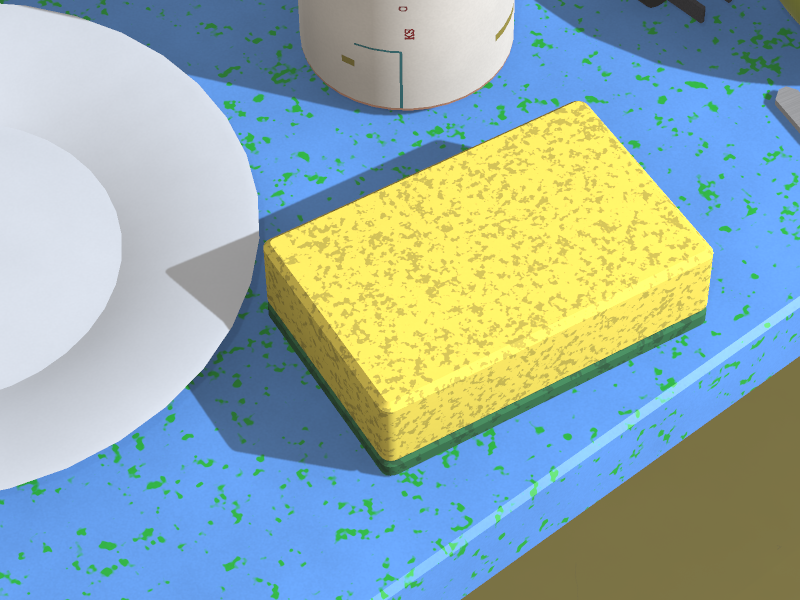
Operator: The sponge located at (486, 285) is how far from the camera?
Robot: About 749 mm
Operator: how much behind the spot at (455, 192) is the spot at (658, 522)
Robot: About 1051 mm
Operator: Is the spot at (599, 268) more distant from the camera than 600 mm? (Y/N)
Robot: Y
